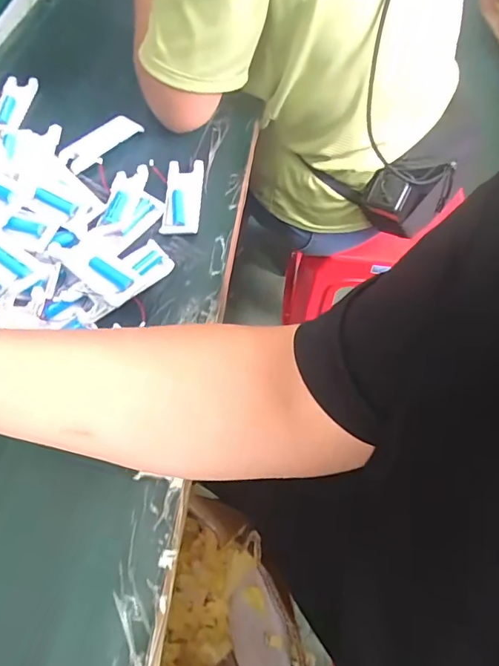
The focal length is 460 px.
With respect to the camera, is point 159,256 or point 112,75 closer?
point 159,256

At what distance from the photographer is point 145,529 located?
1.208 feet

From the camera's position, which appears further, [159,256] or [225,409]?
[159,256]

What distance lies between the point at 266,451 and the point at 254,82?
0.423 m

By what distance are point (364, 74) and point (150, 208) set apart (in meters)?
0.274

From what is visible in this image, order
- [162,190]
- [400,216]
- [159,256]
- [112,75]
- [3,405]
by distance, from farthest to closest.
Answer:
[112,75]
[400,216]
[162,190]
[159,256]
[3,405]

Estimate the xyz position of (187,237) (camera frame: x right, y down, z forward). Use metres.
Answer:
(-0.065, -0.103, 0.484)

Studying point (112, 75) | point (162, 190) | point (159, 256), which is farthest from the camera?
point (112, 75)

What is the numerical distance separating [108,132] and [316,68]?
261 millimetres

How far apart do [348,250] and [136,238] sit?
435 mm

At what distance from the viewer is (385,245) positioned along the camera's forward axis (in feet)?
2.551

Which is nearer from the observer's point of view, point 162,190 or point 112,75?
point 162,190

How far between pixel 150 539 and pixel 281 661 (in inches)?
19.93

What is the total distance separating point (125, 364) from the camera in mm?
336

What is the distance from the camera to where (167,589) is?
35.6cm

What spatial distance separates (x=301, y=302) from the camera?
0.983m

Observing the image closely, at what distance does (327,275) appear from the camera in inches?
34.48

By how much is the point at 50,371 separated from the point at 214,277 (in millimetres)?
197

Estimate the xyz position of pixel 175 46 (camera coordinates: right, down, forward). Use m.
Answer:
(-0.075, -0.289, 0.445)

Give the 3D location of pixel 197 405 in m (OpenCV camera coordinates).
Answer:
(-0.037, 0.051, 0.340)

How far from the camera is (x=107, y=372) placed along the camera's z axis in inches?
13.10

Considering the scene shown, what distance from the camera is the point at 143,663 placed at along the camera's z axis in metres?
0.332

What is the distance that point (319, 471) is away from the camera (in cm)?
35.7
